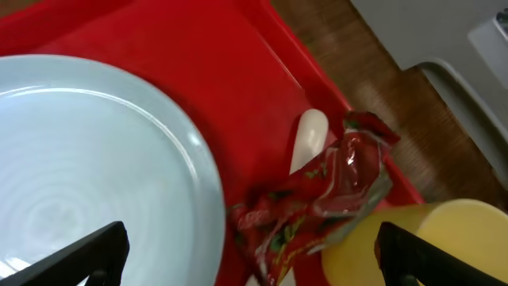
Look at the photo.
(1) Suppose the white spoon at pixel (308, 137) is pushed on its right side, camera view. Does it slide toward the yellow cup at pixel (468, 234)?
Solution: no
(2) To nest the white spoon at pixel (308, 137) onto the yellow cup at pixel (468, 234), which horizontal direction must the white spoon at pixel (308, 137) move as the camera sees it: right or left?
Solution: right
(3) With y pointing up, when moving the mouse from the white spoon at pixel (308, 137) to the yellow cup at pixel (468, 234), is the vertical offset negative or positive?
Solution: negative
